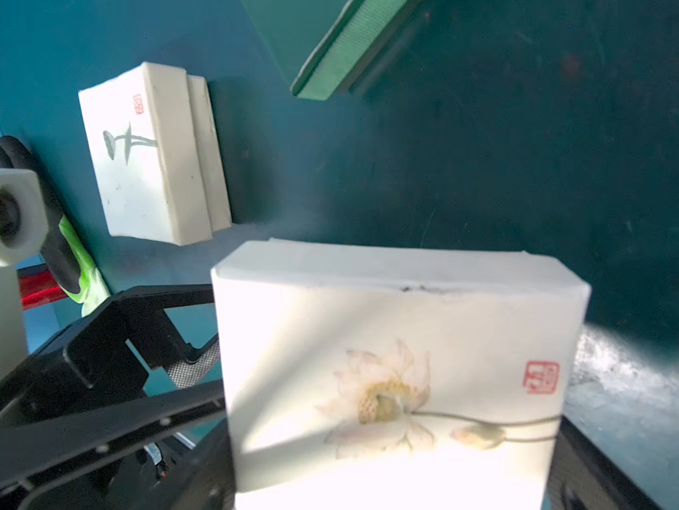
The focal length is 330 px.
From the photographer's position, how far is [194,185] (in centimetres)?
20.1

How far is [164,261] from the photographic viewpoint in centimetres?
29.4

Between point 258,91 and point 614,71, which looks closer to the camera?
point 614,71

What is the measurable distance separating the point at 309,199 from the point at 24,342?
133 mm

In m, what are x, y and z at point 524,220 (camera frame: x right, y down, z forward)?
(0.068, -0.012, 0.114)

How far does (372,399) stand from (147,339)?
16.4cm

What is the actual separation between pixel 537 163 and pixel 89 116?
0.251 m

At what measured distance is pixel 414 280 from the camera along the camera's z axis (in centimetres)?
7.4

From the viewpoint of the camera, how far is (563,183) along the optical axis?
10.3 centimetres

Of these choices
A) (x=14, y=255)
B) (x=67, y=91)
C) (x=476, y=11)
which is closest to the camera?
(x=476, y=11)

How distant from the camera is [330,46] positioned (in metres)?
0.113

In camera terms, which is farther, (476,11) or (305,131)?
(305,131)

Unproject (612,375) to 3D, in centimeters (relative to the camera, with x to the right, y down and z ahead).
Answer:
(9.7, 4.0, 10.6)

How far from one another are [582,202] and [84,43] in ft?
1.183

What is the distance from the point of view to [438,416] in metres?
0.080

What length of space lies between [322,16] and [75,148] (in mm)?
339

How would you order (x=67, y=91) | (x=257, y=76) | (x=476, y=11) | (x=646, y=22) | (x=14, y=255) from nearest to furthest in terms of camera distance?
(x=646, y=22)
(x=476, y=11)
(x=14, y=255)
(x=257, y=76)
(x=67, y=91)

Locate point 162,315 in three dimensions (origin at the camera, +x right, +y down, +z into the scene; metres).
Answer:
(-0.096, 0.031, 0.201)

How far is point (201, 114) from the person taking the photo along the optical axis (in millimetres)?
205

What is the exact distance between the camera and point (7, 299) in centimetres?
15.0

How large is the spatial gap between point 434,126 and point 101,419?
0.481ft

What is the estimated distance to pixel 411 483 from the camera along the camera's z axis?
0.086 meters
